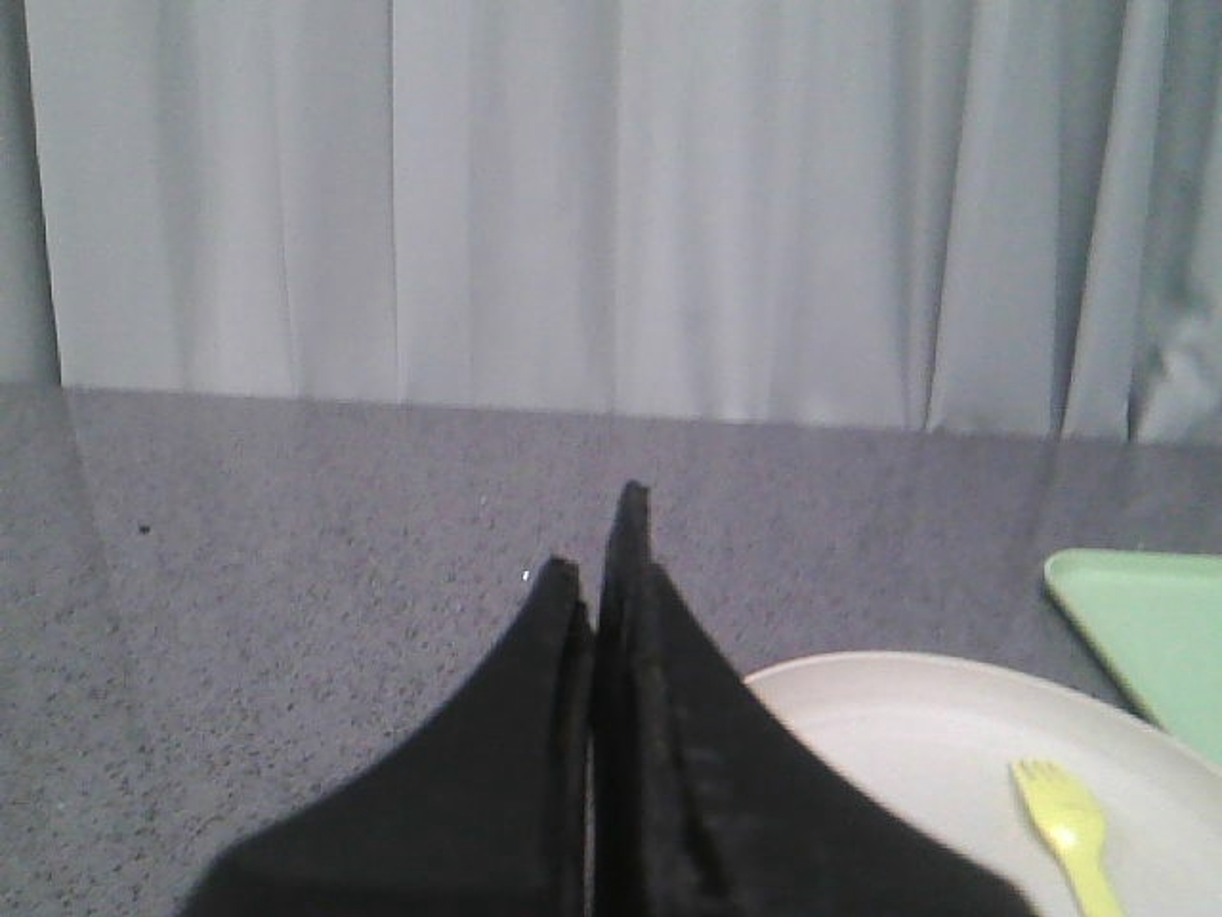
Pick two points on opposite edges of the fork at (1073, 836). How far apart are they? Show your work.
True span ~ 2.5 cm
Edge pixels: (1050, 851), (1104, 819)
Apparent span = sqrt((1104 - 1050)**2 + (851 - 819)**2) = 63 px
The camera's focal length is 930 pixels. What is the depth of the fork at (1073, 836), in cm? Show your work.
Depth = focal length * true span / apparent span = 930 * 2.5 / 63 = 36.9 cm
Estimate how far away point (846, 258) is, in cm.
73.4
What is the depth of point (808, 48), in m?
0.688
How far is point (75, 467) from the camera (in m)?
0.646
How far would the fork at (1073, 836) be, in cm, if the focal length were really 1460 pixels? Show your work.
Depth = focal length * true span / apparent span = 1460 * 2.5 / 63 = 57.9 cm
